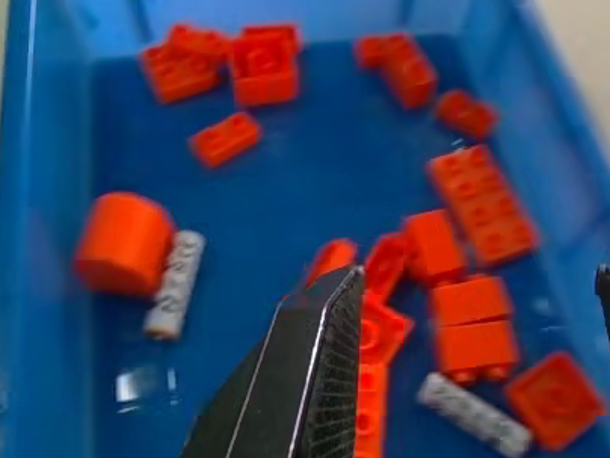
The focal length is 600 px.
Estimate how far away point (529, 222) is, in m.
0.289
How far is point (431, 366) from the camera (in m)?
0.251
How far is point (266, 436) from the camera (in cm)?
6.2
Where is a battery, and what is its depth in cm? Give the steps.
Position in the image: (474, 414)
Endpoints: (422, 383), (528, 449)
Size in the image = √((528 − 422)² + (449 − 383)²) = 125 px
Actual size ≈ 4.9 cm
Distance = focal length × actual size ÷ size in the image = 600 × 4.9 ÷ 125 = 23.5 cm
